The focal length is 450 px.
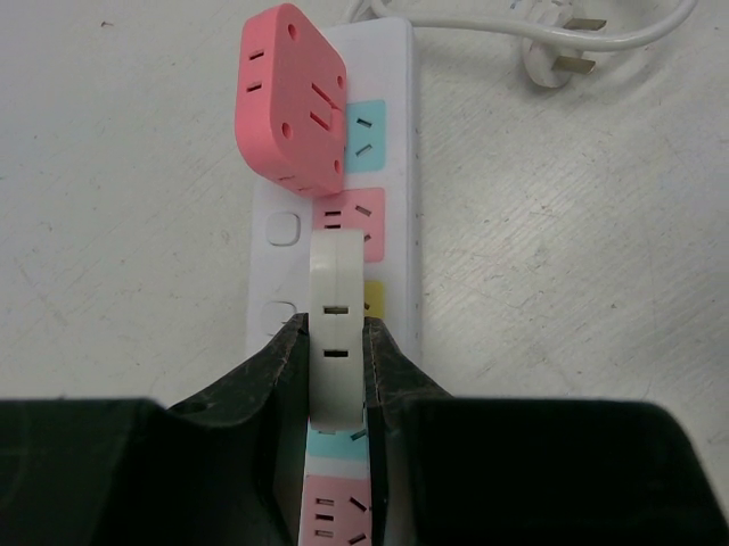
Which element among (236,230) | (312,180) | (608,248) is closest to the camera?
(312,180)

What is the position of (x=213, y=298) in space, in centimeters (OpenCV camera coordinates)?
(-7.9, 1.2, 24.8)

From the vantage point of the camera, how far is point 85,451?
1.25 inches

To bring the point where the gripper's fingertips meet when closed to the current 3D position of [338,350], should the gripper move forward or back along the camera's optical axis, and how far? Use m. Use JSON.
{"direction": "back", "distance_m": 0.020}

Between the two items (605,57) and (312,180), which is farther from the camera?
(605,57)

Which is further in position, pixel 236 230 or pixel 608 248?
pixel 236 230

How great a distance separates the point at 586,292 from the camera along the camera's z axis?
0.20 meters

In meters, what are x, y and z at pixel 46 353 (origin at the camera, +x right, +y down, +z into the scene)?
(-0.191, 0.047, 0.273)

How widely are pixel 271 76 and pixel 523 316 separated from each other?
0.486ft

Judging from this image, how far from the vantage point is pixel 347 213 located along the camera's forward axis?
0.665 ft

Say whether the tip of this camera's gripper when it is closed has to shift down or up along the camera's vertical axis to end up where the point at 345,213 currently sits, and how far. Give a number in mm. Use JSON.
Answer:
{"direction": "up", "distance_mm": 46}

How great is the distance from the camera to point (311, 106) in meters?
0.18

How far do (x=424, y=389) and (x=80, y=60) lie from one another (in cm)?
33.4

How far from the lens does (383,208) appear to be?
0.655 feet

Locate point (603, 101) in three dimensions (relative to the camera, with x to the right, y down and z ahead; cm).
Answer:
(11.7, -8.3, 21.0)

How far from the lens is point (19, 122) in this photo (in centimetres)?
30.4

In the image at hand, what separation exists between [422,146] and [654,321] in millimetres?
134

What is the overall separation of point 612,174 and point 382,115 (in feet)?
0.36

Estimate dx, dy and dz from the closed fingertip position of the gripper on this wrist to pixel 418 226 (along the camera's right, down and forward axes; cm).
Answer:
(3.6, -4.1, 6.7)

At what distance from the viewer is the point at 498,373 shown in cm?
20.6

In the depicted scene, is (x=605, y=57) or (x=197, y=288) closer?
(x=605, y=57)

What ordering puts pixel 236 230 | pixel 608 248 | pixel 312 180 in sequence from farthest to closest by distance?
pixel 236 230, pixel 608 248, pixel 312 180

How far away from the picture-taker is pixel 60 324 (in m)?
0.27

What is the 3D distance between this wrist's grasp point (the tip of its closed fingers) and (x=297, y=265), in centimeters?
6.5

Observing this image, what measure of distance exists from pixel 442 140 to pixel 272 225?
0.315 feet

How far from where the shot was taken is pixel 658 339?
0.19 m

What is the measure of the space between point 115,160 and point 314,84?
0.540 ft
